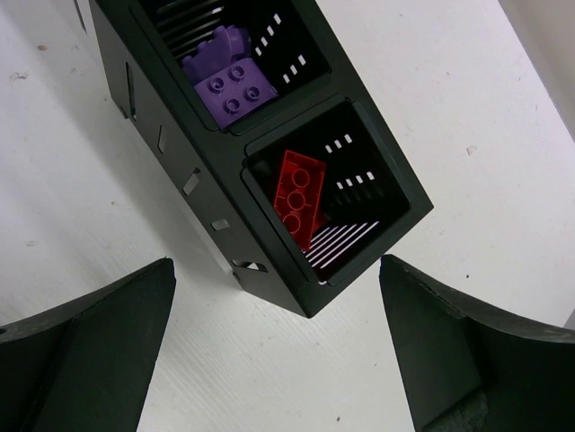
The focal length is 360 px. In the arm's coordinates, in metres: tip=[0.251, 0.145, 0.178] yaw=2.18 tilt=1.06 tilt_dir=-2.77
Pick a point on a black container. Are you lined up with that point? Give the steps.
Black container: pixel (180, 154)
Where the gripper would land if lowered straight down: (210, 266)
Error right in the picture ≈ -0.036 m
Error up in the picture ≈ 0.060 m
Picture right, in the arm's axes = (cos(yaw), sin(yaw)) = (cos(2.18), sin(2.18)) = (-0.572, 0.820)
Picture up, in the arm's axes = (-sin(yaw), cos(yaw)) = (-0.820, -0.572)
Move = error right × picture right + error up × picture up = -0.036 × (-0.572, 0.820) + 0.060 × (-0.820, -0.572) = (-0.029, -0.064) m
Target = tip + move = (0.251, 0.145) + (-0.029, -0.064) = (0.222, 0.081) m
Length of the move = √((-0.029)² + (-0.064)²) = 0.070 m
Lined up (within 0.02 m)? 0.070 ≥ 0.02, so no
